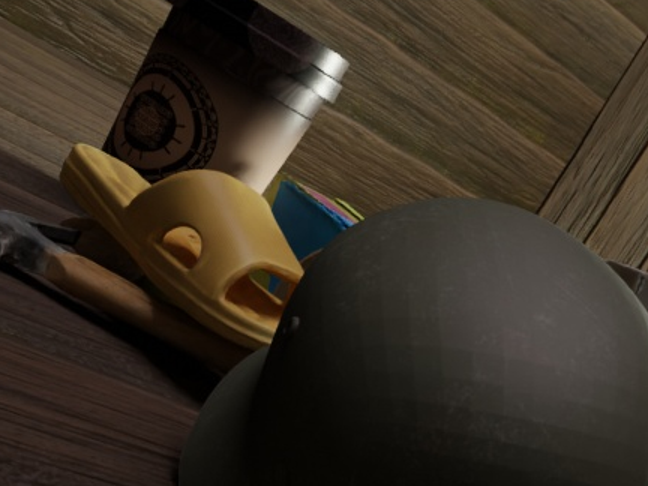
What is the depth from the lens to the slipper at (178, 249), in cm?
88.0
